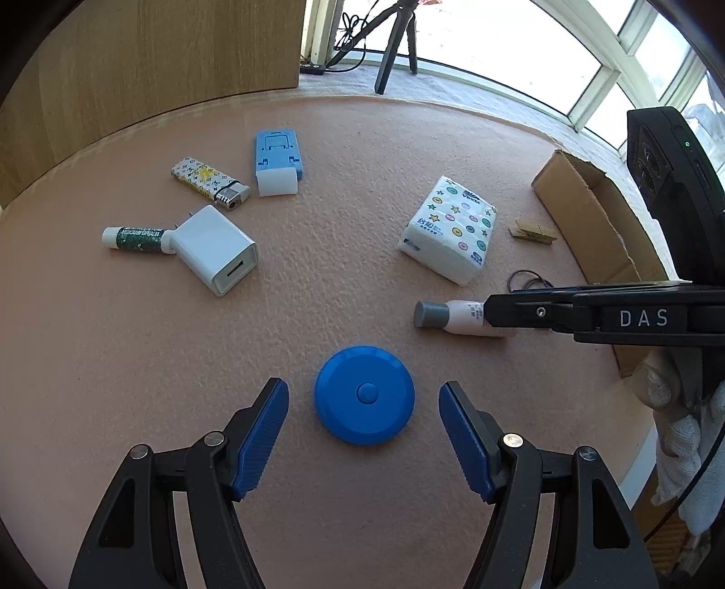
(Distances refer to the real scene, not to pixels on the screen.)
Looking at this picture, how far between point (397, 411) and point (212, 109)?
0.360 m

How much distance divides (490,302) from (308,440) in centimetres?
12.4

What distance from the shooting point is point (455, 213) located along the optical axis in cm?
17.4

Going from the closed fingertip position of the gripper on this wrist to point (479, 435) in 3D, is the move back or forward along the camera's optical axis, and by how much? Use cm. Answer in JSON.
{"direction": "back", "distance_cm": 5.3}

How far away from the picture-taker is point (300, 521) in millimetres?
108

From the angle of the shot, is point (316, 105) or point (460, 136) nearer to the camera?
point (316, 105)

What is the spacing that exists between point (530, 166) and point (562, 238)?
13.8 cm

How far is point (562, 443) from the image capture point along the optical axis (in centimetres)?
15.0

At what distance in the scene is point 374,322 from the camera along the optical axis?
0.161 metres

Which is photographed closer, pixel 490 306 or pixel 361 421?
pixel 361 421

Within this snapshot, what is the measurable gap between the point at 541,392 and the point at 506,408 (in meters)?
0.037

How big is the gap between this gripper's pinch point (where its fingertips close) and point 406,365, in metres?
0.033

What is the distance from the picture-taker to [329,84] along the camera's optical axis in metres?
0.297

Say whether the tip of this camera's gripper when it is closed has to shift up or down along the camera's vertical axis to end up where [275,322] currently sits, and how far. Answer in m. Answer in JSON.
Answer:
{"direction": "up", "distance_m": 0.028}

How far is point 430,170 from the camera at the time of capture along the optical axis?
0.777 feet

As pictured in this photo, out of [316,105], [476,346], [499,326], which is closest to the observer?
[499,326]

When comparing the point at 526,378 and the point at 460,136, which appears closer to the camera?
the point at 526,378

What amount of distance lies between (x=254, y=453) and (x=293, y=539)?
0.076 metres

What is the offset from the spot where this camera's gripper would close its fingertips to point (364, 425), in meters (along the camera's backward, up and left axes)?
(0.008, -0.019, 0.000)

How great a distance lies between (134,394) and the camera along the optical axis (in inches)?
4.40

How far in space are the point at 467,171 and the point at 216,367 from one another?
0.924 ft

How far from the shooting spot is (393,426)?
125 millimetres

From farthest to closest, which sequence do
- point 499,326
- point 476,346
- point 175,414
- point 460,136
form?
point 460,136
point 476,346
point 499,326
point 175,414

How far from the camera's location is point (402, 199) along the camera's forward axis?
0.210m

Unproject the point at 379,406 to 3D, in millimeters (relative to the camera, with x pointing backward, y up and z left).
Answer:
(-127, -46, -7)

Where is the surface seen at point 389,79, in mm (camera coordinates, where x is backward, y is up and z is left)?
(-350, 385, -43)

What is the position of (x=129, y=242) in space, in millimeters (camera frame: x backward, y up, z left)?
(-134, 45, 158)
